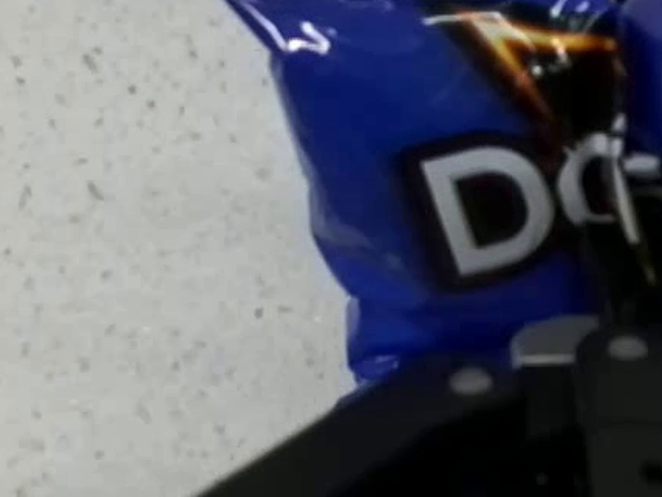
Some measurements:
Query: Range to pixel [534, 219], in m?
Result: 0.151 metres.
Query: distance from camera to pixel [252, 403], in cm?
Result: 26.4 centimetres.
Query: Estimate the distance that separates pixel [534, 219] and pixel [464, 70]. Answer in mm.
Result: 22 millimetres.
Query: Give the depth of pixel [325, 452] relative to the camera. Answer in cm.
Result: 11.0 centimetres.
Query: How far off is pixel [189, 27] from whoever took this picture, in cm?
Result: 23.0 centimetres.
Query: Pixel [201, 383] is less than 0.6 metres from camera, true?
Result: Yes.
